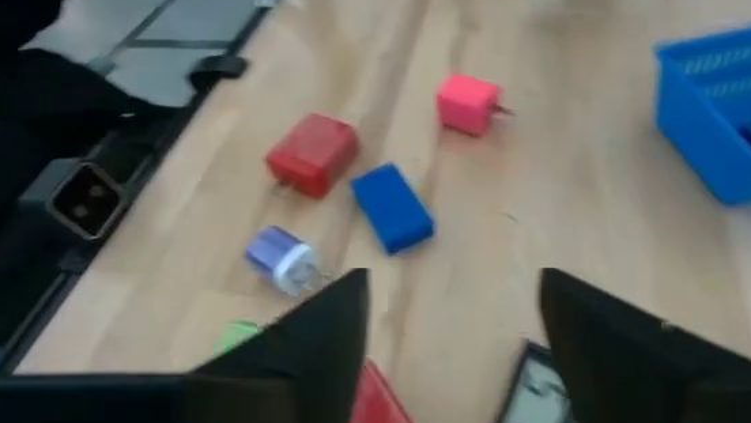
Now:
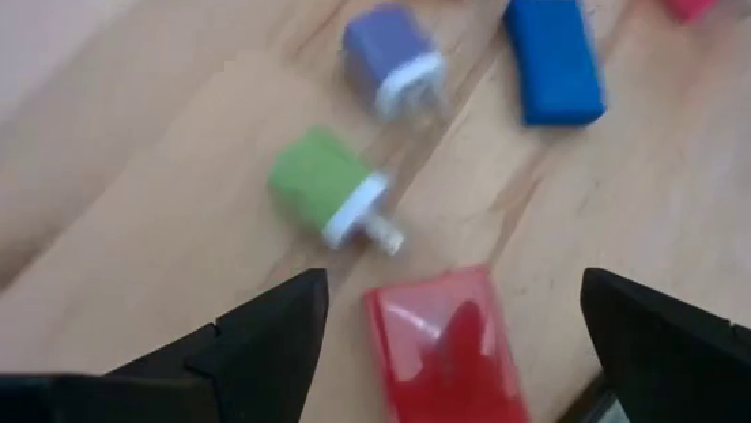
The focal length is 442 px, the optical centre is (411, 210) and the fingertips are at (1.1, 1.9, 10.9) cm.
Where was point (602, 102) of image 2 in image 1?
[430, 218]
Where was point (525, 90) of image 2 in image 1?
[378, 234]
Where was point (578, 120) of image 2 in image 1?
[422, 235]
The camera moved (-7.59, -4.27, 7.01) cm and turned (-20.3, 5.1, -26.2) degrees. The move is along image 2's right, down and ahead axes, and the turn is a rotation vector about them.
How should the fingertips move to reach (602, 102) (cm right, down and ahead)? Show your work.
Same point in image 1: (430, 218)
Lens distortion: small
Corrected for the turn = (430, 218) rotated by (20.3, -5.1, 26.2) degrees = (423, 60)
Shift in x = 423 - 602 = -179 px
Pixels from centre = 423 - 411 = 12 px
Depth = (focal length * move right - pixels from centre * move ahead) / shift = (442 * (-7.59) - 12 * 7.01) / (-179) = (-3354.78 - 84.12) / (-179) = -3438.9 / (-179) = 19.2 cm
Right of the camera = (x - centre x) * depth / focal length = (602 - 411) * 19.2 / 442 = 8.3 cm
Down from the camera = (y - centre y) * depth / focal length = (102 - 210) * 19.2 / 442 = -4.7 cm
From the fingertips = (right, down, depth) - fingertips = (8.3, -4.7, 19.2) - (1.1, 1.9, 10.9) = (7.2, -6.6, 8.3) cm
Would closing now pinch that exact spot? no
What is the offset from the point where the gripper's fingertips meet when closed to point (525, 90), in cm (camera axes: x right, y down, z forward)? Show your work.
Same point in image 1: (378, 234)
Lens distortion: small
Corrected for the turn = (378, 234) rotated by (20.3, -5.1, 26.2) degrees = (366, 50)
Shift in x = 366 - 525 = -159 px
Pixels from centre = 366 - 411 = -45 px
Depth = (focal length * move right - pixels from centre * move ahead) / shift = (442 * (-7.59) - (-45) * 7.01) / (-159) = (-3354.78 - (-315.45)) / (-159) = -3039.33 / (-159) = 19.1 cm
Right of the camera = (x - centre x) * depth / focal length = (525 - 411) * 19.1 / 442 = 4.9 cm
Down from the camera = (y - centre y) * depth / focal length = (90 - 210) * 19.1 / 442 = -5.2 cm
From the fingertips = (right, down, depth) - fingertips = (4.9, -5.2, 19.1) - (1.1, 1.9, 10.9) = (3.8, -7.1, 8.2) cm
Would closing now pinch that exact spot? no
